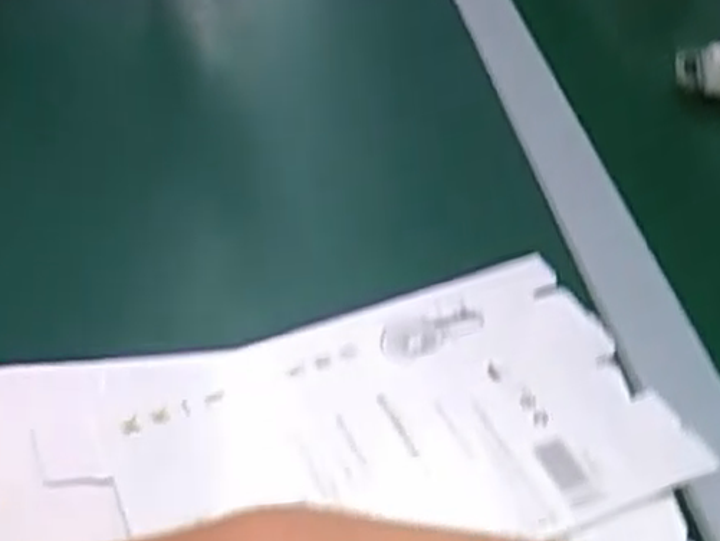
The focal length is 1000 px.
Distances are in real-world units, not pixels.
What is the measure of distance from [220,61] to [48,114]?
325mm

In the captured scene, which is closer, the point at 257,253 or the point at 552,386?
the point at 552,386

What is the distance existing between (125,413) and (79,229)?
90.6cm

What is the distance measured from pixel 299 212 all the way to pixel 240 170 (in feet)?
0.282

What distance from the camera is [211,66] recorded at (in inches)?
39.87

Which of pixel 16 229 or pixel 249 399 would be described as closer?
pixel 249 399

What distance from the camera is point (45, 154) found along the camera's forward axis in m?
1.249

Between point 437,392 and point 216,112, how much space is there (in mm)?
726

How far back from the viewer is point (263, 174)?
1.140m

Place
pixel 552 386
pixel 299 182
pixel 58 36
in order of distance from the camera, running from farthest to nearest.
pixel 299 182, pixel 58 36, pixel 552 386

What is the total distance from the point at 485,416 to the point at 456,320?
0.057 meters

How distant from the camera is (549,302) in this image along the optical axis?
477 millimetres

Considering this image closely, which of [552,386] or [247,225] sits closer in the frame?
[552,386]

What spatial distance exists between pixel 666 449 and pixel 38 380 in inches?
10.69

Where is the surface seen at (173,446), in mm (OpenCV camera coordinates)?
(-80, 75, 426)

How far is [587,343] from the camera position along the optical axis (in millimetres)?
454

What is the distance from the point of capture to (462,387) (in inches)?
17.29

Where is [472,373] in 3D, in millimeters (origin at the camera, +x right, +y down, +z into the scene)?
(49, 45, 444)

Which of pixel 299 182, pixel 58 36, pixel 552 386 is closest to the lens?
pixel 552 386

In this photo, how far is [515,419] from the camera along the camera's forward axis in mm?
430

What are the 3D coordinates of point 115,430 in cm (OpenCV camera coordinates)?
(-10.4, 6.8, 42.2)

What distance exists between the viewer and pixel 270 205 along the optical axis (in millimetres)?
1171

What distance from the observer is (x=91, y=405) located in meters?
0.428
